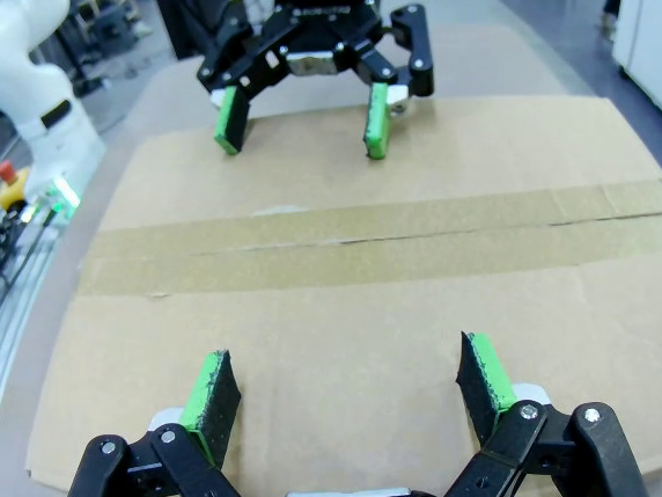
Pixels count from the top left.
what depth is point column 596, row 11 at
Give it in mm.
2656 mm

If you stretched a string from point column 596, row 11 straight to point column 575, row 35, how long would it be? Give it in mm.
842 mm

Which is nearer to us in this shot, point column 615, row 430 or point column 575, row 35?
point column 615, row 430

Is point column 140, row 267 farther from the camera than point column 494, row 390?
yes

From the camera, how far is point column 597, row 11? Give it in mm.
2653 mm

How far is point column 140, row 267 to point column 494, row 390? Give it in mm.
178 mm

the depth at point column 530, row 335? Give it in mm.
150 mm

